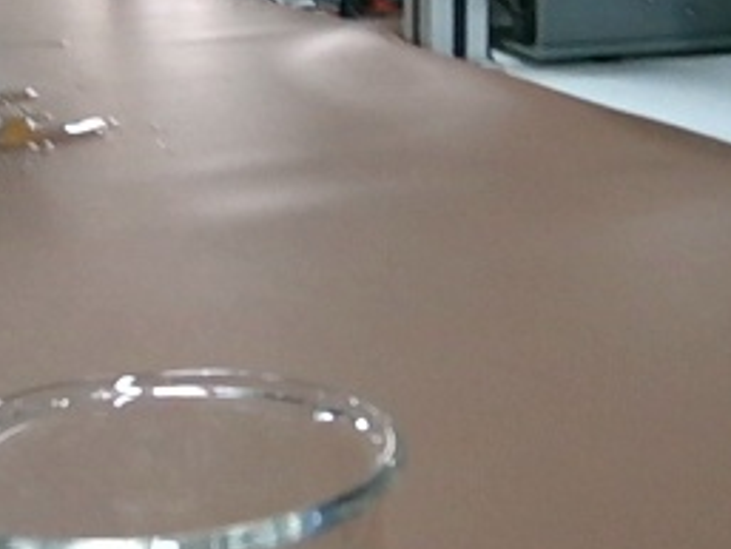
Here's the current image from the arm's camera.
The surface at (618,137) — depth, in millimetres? 516 millimetres
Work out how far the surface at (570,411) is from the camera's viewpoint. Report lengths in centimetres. 27.0 centimetres
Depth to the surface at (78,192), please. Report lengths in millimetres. 449 millimetres
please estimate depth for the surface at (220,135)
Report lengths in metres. 0.536 metres
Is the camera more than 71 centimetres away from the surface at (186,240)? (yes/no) No
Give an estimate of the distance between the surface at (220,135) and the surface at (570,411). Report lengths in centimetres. 30.9 centimetres
